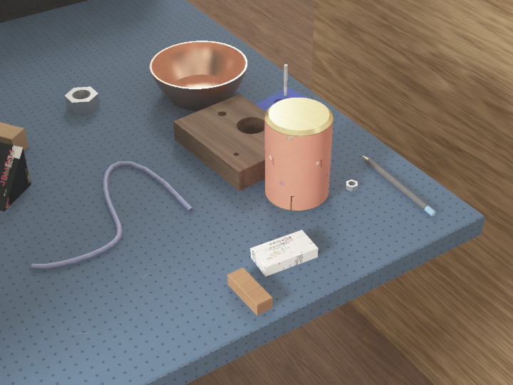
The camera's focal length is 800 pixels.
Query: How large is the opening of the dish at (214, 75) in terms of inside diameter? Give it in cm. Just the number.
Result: 12.8
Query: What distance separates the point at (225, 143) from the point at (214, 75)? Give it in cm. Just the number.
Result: 20.9
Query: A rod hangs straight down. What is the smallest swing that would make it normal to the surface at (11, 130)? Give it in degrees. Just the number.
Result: 0
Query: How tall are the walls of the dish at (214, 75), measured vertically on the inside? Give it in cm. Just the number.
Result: 4.3
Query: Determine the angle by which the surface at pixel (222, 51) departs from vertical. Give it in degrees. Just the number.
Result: 18
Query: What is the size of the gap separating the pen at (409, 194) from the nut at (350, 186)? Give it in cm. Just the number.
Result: 3.6
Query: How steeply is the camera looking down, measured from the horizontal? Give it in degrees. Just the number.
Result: 38
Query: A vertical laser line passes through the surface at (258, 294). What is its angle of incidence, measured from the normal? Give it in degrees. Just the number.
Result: 0
